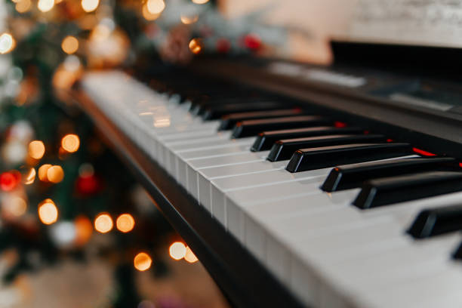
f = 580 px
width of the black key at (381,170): 1 cm
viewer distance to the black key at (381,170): 34 cm
